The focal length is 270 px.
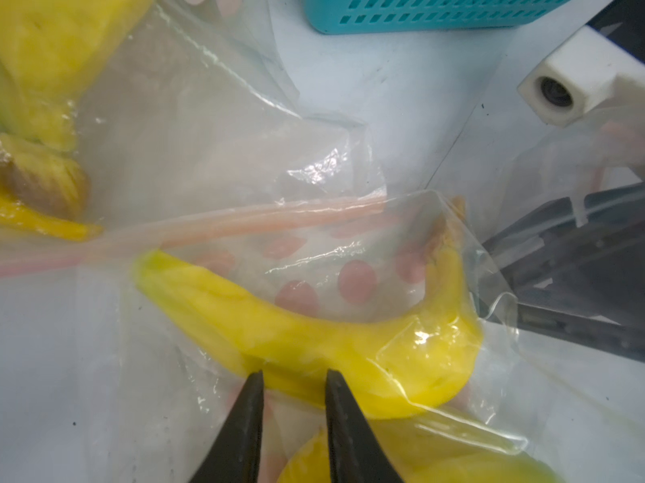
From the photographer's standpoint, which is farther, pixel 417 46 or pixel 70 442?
pixel 417 46

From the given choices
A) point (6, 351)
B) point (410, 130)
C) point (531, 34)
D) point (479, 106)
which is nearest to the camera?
point (6, 351)

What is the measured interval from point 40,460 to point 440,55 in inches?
12.94

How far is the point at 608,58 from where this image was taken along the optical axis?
0.404ft

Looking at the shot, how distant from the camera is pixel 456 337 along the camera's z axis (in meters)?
0.128

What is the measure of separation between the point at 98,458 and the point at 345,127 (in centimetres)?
21.6

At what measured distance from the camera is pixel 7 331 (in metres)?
0.117

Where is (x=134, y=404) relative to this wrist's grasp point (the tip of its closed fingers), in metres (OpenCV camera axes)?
(-0.087, 0.030, 0.036)

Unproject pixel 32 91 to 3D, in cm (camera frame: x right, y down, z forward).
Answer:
(-10.6, -5.1, 8.7)

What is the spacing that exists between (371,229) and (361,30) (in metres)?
0.126

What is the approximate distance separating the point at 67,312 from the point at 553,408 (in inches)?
11.88

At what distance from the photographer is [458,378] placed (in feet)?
0.411

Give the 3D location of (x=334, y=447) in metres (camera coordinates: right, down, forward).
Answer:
(0.003, 0.056, 0.082)

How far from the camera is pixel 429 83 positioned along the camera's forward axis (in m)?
0.202

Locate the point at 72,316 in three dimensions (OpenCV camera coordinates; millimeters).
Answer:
(-126, 35, 126)

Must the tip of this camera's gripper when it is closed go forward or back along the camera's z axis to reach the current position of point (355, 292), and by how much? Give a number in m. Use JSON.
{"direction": "forward", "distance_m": 0.071}

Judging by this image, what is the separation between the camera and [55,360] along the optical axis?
4.81 inches

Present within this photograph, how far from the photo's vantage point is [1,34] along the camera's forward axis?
0.251 ft

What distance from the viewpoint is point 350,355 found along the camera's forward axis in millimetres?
113

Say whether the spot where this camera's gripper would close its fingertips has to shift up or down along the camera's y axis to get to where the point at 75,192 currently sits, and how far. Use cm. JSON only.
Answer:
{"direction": "up", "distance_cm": 7.0}

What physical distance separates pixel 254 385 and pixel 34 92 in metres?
0.126

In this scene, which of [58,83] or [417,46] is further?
[417,46]

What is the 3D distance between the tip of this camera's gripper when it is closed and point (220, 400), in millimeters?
74

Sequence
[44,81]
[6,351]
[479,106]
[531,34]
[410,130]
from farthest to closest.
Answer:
[531,34] → [479,106] → [410,130] → [6,351] → [44,81]

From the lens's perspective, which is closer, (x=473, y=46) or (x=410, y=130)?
(x=410, y=130)

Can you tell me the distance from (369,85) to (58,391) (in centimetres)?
24.2

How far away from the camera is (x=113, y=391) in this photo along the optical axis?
12.9 centimetres
